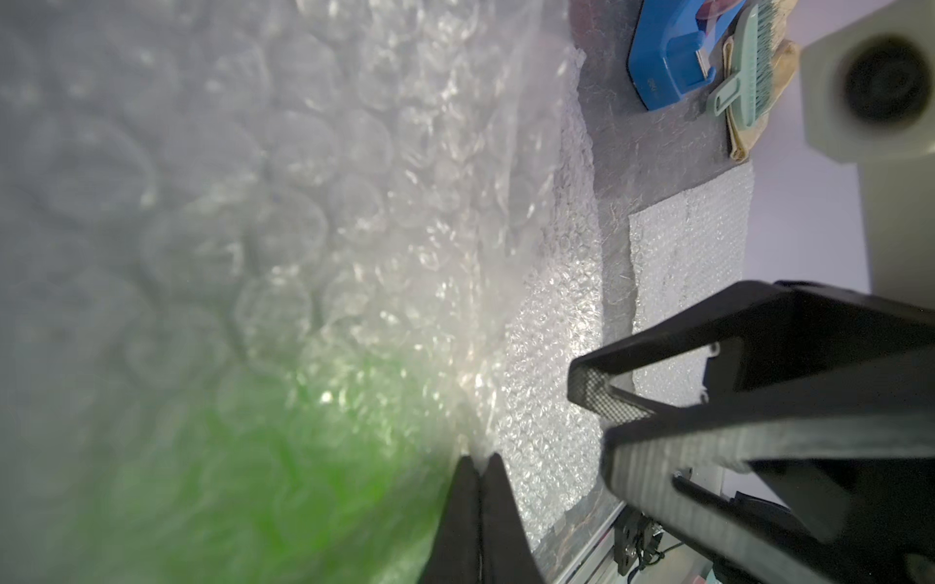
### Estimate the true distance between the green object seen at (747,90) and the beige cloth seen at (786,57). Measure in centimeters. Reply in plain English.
approx 15.9 cm

